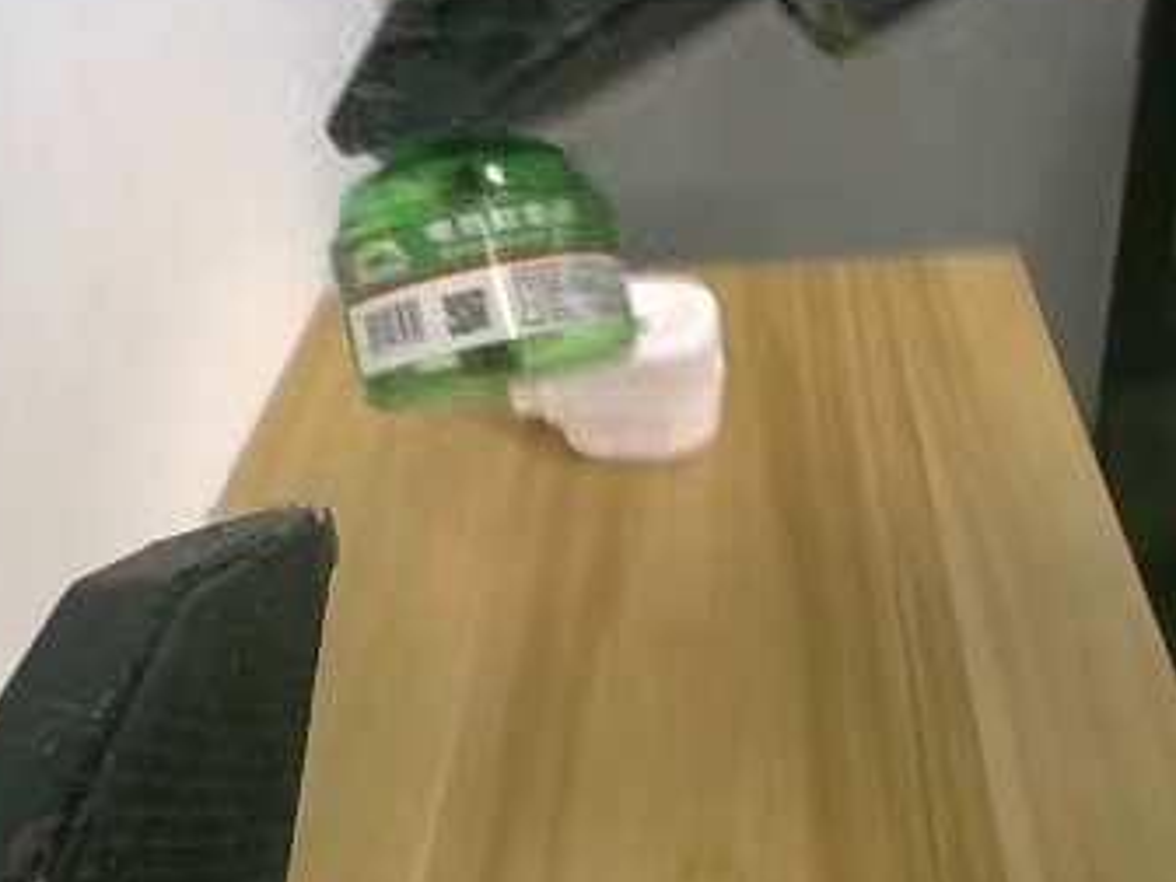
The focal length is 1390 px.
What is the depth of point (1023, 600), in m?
0.406
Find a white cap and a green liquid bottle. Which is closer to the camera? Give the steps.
White cap: pixel (649, 407), depth ≈ 47.7 cm
Green liquid bottle: pixel (477, 250), depth ≈ 19.0 cm
Depths: 19.0 < 47.7
Closer to the camera: green liquid bottle
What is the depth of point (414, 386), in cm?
19.6
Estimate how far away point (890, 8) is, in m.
0.196
